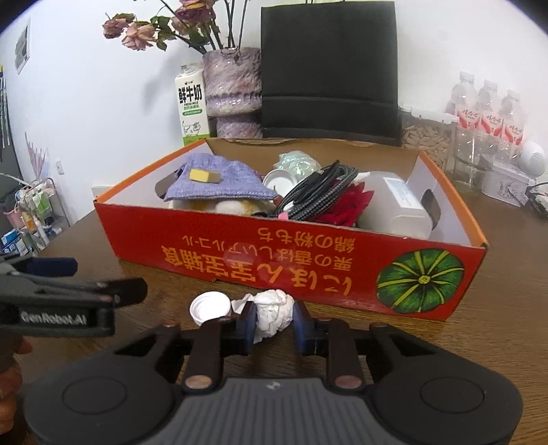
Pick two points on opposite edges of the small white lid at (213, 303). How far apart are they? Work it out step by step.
Real size ≈ 3.1 cm
Edges: (190, 313), (229, 298)
Size in pixels = √((229 - 190)² + (313 - 298)²) = 42 px
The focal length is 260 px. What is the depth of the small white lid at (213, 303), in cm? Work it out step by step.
Depth = focal length × real size / size in pixels = 260 × 3.1 / 42 = 19.2 cm
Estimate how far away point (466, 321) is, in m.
0.155
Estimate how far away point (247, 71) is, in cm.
42.2
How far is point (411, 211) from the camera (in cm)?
16.6
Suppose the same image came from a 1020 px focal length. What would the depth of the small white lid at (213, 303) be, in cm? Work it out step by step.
Depth = focal length × real size / size in pixels = 1020 × 3.1 / 42 = 75.3 cm
